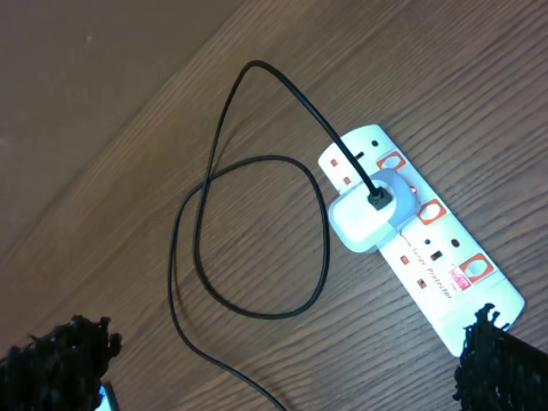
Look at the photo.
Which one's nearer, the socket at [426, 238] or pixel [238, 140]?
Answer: Pretty sure it's the socket at [426, 238].
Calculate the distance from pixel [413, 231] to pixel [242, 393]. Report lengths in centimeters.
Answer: Approximately 24.2cm.
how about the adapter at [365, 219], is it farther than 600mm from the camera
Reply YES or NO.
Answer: NO
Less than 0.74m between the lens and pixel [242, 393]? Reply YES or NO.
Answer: YES
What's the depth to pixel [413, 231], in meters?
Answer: About 0.296m.
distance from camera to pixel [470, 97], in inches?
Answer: 12.4in or so.
